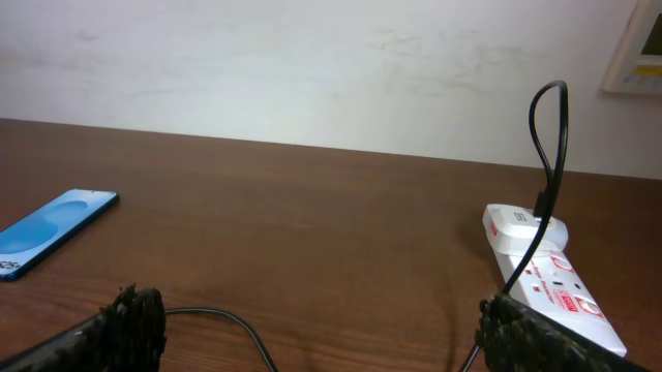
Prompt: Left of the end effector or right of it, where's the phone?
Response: Left

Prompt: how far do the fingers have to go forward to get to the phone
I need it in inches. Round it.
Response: 10 inches

